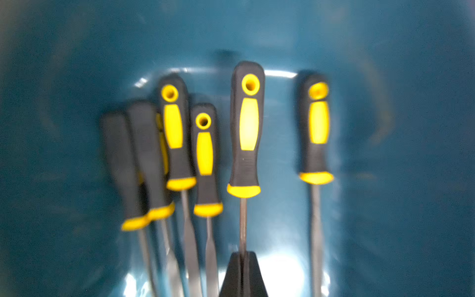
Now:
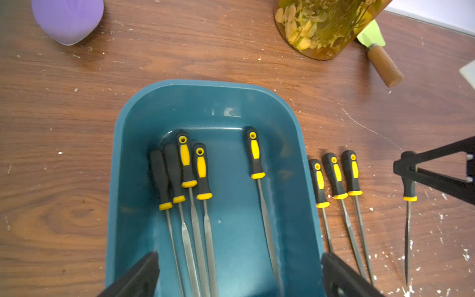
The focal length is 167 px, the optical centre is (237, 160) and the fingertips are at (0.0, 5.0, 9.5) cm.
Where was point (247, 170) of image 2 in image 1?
[295, 163]
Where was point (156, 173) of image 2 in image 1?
[116, 160]
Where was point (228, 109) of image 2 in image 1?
[269, 32]
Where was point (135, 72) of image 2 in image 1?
out of view
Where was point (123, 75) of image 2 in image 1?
out of view
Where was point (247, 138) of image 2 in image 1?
[303, 98]
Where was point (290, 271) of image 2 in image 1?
out of view
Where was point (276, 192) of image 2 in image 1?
[348, 214]
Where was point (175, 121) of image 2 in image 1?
[156, 53]
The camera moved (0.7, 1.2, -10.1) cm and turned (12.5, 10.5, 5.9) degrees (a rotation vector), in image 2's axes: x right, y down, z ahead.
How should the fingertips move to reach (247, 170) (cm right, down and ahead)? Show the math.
In image 1: (295, 163)
Lens distortion: small
With the camera's turn undone = (295, 163) rotated by (-12.5, -10.5, -5.9) degrees = (265, 195)
Shift in y = 195 − 170 = 25 px
Pixels from centre = 195 − 160 = 35 px
Depth = (focal length × move down − pixels from centre × move ahead) / shift = (167 × 1.2 − 35 × (-10.1)) / 25 = (200.4 − (-353.5)) / 25 = 553.9 / 25 = 22.2 cm
Right of the camera = (x − centre x) × depth / focal length = (247 − 237) × 22.2 / 167 = 1.3 cm
Down from the camera = (y − centre y) × depth / focal length = (170 − 160) × 22.2 / 167 = 1.3 cm
Offset = (right, down, depth) − fingertips = (1.3, 1.3, 22.2) − (0.0, 5.0, 9.5) = (1.3, -3.7, 12.7) cm
Between the fingers? no
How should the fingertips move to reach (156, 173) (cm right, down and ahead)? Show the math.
In image 1: (116, 160)
Lens distortion: small
With the camera's turn undone = (116, 160) rotated by (-12.5, -10.5, -5.9) degrees = (58, 218)
Shift in x = 58 − 156 = -98 px
Pixels from centre = 58 − 237 = -179 px
Depth = (focal length × move right − pixels from centre × move ahead) / shift = (167 × 0.7 − (-179) × (-10.1)) / (-98) = (116.9 − 1807.9) / (-98) = -1691 / (-98) = 17.3 cm
Right of the camera ≈ -8.4 cm
Down from the camera ≈ 1.2 cm
Offset = (right, down, depth) − fingertips = (-8.4, 1.2, 17.3) − (0.0, 5.0, 9.5) = (-8.4, -3.8, 7.8) cm
Between the fingers? no
